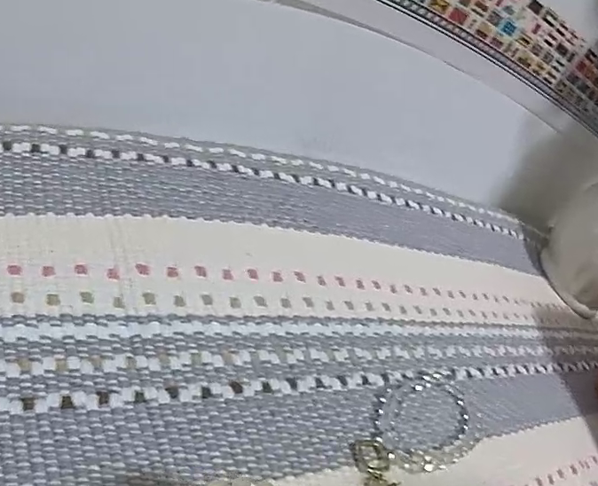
1. In terms of distance to the camera, which is greater: the surface at (x=420, y=199) or the surface at (x=416, y=385)?
the surface at (x=420, y=199)
2. If you measured from the camera, would the surface at (x=177, y=0) or the surface at (x=225, y=400) be closer?
the surface at (x=225, y=400)
3. Estimate, in the real 3D scene, the distance from the surface at (x=311, y=129) to the surface at (x=225, y=400).
about 19.0cm
4. Which is at less depth: the surface at (x=12, y=31) or the surface at (x=311, y=129)?
the surface at (x=12, y=31)
